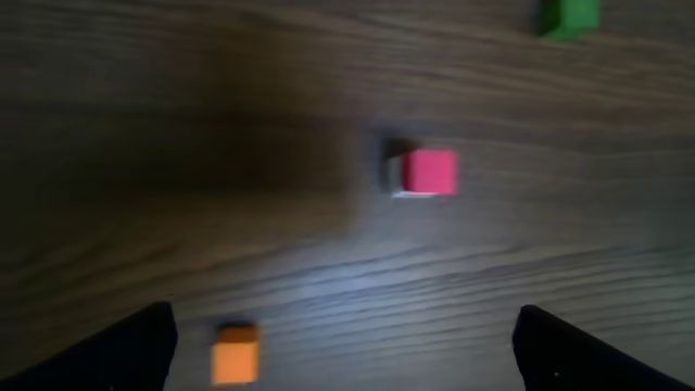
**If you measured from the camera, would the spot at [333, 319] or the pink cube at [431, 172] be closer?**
The pink cube at [431, 172] is closer to the camera.

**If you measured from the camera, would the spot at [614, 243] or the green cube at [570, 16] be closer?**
The green cube at [570, 16] is closer to the camera.

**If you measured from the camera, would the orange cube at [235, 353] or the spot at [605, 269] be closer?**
The orange cube at [235, 353] is closer to the camera.

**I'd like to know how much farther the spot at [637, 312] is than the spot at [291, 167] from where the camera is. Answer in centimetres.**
Roughly 3.9 cm.

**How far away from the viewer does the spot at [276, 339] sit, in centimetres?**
Maybe 25.0 cm.

